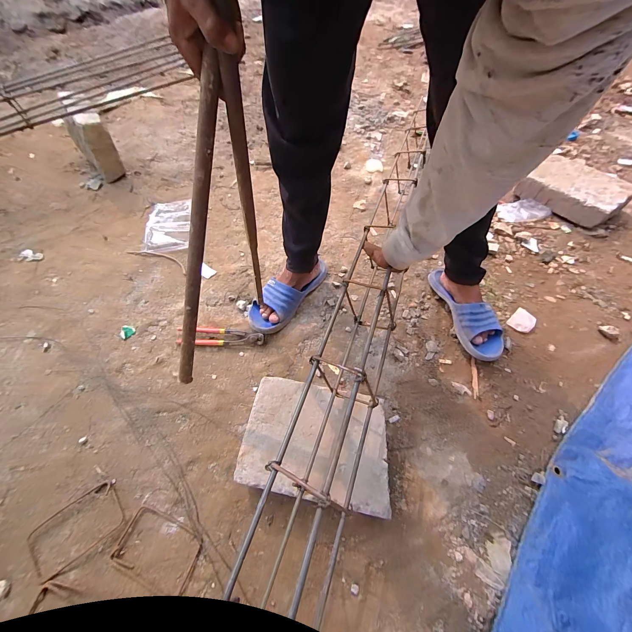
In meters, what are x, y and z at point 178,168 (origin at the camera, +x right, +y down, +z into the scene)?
(-0.536, -0.574, 1.090)

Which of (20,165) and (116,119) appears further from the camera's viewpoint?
(116,119)

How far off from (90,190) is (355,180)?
0.99 meters

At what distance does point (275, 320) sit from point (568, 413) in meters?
0.69

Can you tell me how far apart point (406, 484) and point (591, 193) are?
1.05 m

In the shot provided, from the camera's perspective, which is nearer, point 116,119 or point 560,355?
point 560,355

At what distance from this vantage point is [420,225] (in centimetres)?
45.0

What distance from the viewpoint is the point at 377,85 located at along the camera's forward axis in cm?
142.3

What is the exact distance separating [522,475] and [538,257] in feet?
2.15

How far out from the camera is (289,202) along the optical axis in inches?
23.76

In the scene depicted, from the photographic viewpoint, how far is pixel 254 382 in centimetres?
66.1

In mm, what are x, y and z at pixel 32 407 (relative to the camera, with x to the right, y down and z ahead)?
(-636, 205, 627)

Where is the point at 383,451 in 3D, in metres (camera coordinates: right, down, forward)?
(0.125, 0.249, 0.515)

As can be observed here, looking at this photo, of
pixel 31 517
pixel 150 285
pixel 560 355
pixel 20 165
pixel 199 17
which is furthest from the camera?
pixel 20 165

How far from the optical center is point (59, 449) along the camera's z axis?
23.02 inches

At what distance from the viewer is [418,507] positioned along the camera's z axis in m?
0.53

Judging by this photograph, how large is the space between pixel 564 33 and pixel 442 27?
356mm

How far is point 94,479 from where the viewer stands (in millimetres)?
559

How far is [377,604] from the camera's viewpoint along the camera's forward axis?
0.46 meters

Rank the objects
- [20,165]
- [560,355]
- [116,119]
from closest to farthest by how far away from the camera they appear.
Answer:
[560,355] → [20,165] → [116,119]

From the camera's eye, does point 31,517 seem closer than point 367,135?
Yes

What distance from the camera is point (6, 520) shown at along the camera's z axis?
1.710 feet

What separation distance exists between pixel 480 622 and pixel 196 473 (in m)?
0.55
